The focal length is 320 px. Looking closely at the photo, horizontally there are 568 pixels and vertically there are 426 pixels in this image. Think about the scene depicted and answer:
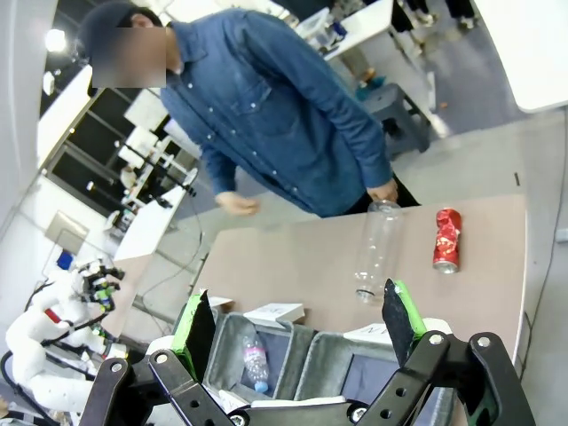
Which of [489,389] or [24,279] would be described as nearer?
[489,389]

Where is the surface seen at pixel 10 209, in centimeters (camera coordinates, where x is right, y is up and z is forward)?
(-437.1, 14.9, 382.9)

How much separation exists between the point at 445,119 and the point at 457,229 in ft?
5.93

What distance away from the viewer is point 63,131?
4673 mm

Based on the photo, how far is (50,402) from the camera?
2.177 ft

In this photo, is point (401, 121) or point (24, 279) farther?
point (24, 279)

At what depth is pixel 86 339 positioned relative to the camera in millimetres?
1568

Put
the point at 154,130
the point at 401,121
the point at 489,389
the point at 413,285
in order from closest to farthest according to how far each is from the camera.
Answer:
the point at 489,389
the point at 413,285
the point at 401,121
the point at 154,130

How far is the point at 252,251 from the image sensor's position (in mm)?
1143

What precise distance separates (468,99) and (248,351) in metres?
2.18

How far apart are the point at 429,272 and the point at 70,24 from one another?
19.312 ft

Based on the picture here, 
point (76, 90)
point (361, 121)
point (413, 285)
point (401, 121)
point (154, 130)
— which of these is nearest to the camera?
point (413, 285)

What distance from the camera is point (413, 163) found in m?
2.07

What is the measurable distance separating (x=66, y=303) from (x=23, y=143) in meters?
3.31

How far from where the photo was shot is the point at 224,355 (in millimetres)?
851

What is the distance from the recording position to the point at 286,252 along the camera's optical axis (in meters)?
1.00

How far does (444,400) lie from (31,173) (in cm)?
581.1

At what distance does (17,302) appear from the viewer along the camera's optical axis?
4022 millimetres

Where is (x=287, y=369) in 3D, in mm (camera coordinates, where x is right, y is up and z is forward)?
(5, -319, 637)

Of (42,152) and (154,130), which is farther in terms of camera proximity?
(154,130)

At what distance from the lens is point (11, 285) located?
4003 millimetres

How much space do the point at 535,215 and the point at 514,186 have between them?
223 millimetres

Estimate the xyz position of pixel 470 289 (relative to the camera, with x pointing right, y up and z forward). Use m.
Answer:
(0.350, -0.133, 0.530)
